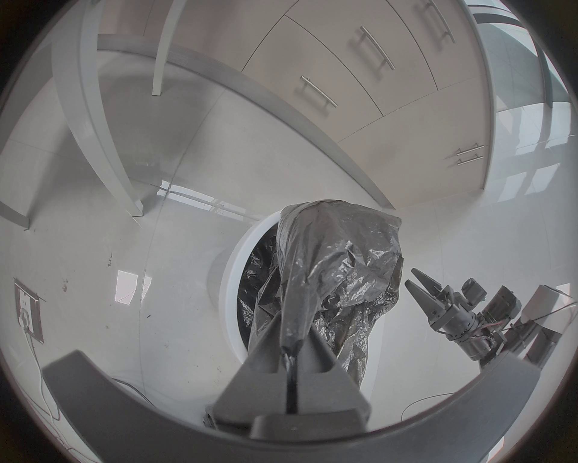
- How far back from the lens is the surface at (229, 194) (cm)?
- 39.1 cm.
- camera to the surface at (164, 242) distance pls
Answer in cm.
- 27.6 cm.
- Which one is more in the foreground, the surface at (321, 108) or the surface at (408, 335)?
- The surface at (321, 108).
